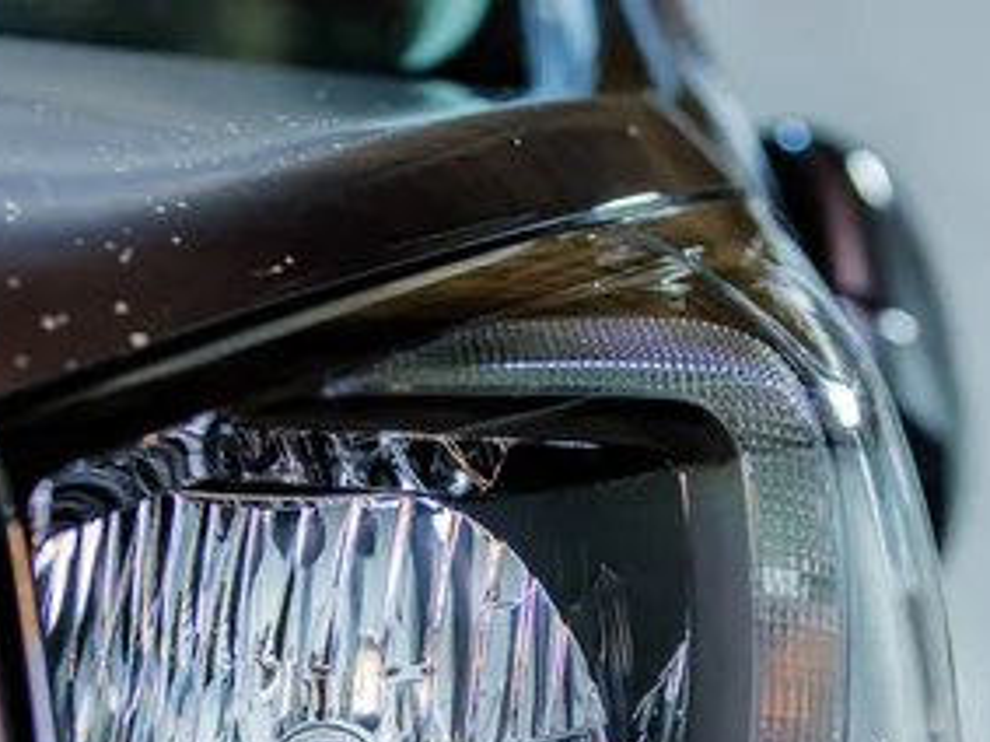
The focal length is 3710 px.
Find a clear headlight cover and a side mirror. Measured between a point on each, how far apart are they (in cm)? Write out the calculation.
Clear headlight cover: pixel (508, 666), depth ≈ 152.0 cm
Side mirror: pixel (876, 288), depth ≈ 202.8 cm
Offset across the image ≈ 26.9 cm
Depth offset = 202.8 - 152.0 = 50.8 cm
Total distance = √(offset across the image² + depth offset²) = √(26.9² + 50.8²) = 57.5 cm
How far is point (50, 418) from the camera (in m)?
1.408
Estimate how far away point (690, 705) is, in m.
1.503
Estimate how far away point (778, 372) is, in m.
1.539
